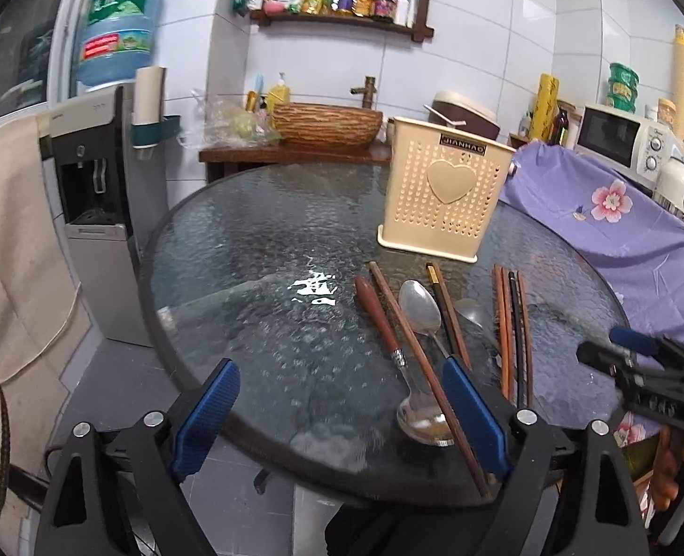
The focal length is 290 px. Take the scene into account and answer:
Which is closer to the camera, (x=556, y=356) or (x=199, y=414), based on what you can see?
(x=199, y=414)

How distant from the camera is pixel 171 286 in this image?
0.246 metres

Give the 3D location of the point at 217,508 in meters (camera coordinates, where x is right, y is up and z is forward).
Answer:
(-0.334, -0.619, 0.534)

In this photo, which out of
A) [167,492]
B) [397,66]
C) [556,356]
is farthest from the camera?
[397,66]

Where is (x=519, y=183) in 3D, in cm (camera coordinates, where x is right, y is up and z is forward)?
(56.4, 30.3, 75.7)

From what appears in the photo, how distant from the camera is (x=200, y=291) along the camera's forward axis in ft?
0.814

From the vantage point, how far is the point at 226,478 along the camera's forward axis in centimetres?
61.7

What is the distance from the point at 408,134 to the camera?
27.1 cm

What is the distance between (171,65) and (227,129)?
33.6cm

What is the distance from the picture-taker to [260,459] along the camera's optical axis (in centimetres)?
13.9

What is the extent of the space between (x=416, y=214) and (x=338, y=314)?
16.1 centimetres

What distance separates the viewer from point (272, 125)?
871 mm

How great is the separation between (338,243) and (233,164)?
658mm

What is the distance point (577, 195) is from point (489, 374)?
3.078 feet

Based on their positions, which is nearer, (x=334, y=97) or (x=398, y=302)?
(x=398, y=302)

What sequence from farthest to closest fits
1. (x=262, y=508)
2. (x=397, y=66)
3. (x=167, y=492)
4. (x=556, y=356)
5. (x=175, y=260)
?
(x=397, y=66)
(x=262, y=508)
(x=175, y=260)
(x=556, y=356)
(x=167, y=492)

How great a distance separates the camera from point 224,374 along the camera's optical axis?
9.6cm

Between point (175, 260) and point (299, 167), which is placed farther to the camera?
point (299, 167)

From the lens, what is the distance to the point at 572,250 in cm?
47.4

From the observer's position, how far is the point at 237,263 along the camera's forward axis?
0.292 m

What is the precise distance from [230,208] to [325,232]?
159mm

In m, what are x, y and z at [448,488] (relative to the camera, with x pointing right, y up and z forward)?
(0.062, -0.121, 0.125)

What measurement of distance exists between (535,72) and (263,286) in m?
1.641
